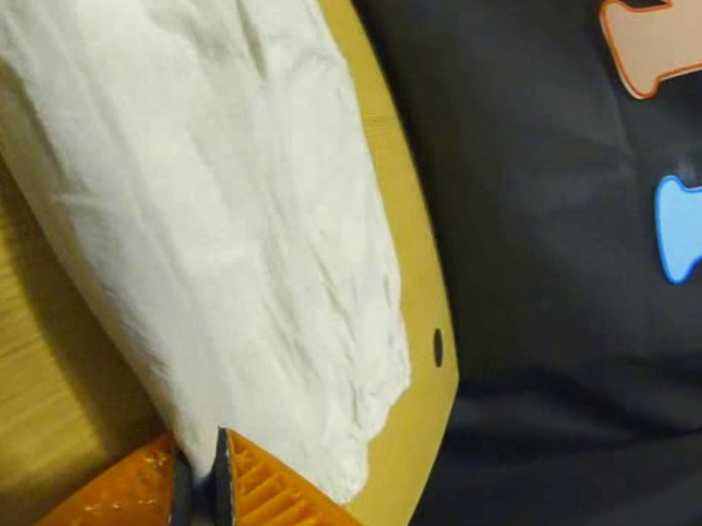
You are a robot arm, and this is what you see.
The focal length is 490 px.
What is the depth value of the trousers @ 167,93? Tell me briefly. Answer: Close to 6.7 inches.
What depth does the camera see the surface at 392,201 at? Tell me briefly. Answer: Its depth is about 20.6 inches.
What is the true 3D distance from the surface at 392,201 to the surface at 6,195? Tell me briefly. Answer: approx 17.7 inches
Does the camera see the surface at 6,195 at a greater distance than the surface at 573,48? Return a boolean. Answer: false
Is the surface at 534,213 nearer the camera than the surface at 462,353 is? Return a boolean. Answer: true
